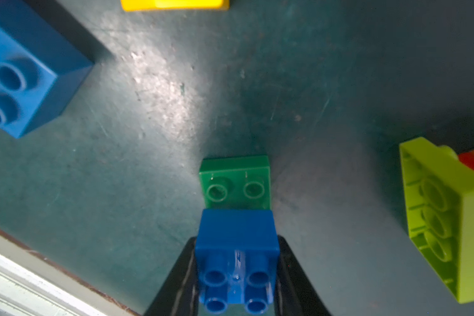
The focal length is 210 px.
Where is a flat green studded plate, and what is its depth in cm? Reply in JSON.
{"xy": [234, 180], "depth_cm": 9.4}
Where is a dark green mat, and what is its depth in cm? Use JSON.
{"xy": [349, 60], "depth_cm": 8.3}
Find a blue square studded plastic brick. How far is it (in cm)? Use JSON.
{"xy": [236, 236], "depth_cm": 7.9}
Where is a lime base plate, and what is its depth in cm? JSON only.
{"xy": [446, 219], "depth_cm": 8.3}
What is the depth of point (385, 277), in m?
0.137
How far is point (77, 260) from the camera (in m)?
0.137
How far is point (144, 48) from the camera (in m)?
0.083
